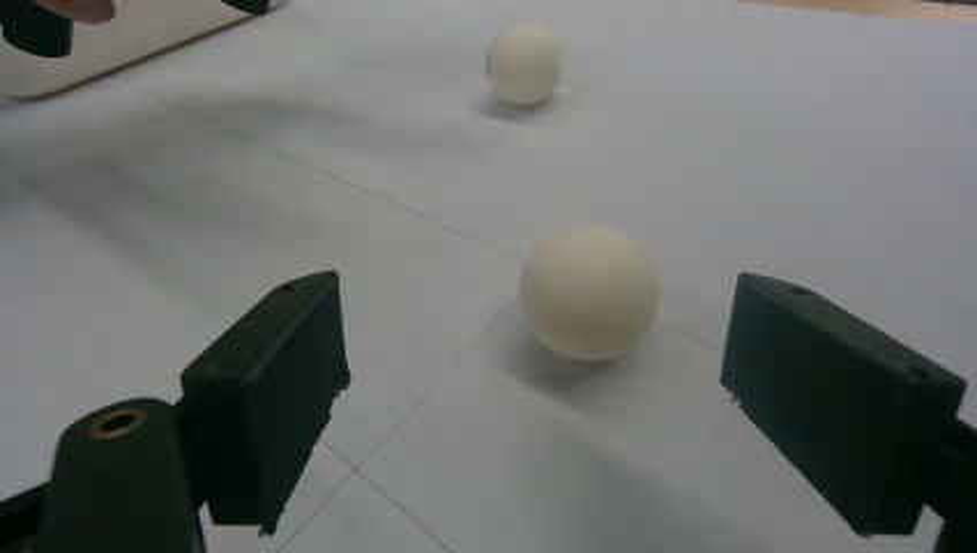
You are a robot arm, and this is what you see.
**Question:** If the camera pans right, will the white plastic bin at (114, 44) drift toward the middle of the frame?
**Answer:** No.

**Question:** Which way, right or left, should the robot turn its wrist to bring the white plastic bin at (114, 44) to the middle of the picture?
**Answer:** Left.

